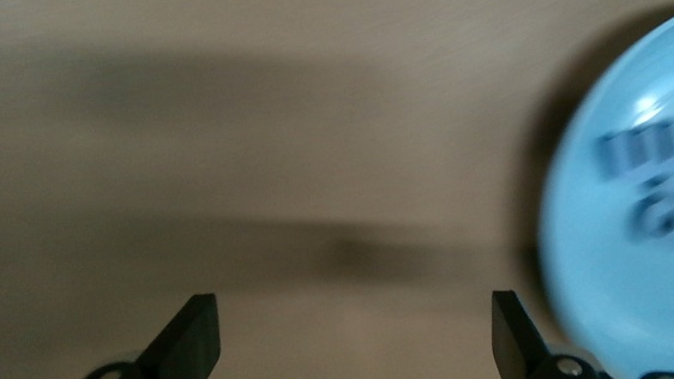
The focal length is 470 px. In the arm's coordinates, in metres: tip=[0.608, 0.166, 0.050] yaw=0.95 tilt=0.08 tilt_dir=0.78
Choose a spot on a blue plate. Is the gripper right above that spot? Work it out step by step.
Blue plate: pixel (654, 226)
Spot straight below the gripper: (353, 242)
Gap right in the picture ≈ 0.148 m
Gap up in the picture ≈ 0.003 m
Picture right, in the arm's axes = (cos(yaw), sin(yaw)) = (cos(0.95), sin(0.95)) = (0.582, 0.813)
Picture up, in the arm's axes = (-sin(yaw), cos(yaw)) = (-0.813, 0.582)
Move = gap right * picture right + gap up * picture up = 0.148 * (0.582, 0.813) + 0.003 * (-0.813, 0.582) = (0.084, 0.122) m
Goal = tip + move = (0.608, 0.166) + (0.084, 0.122) = (0.692, 0.288) m
Distance to move = sqrt(0.084^2 + 0.122^2) = 0.148 m
Lined up (within 0.02 m)? 0.148 >= 0.02, so no
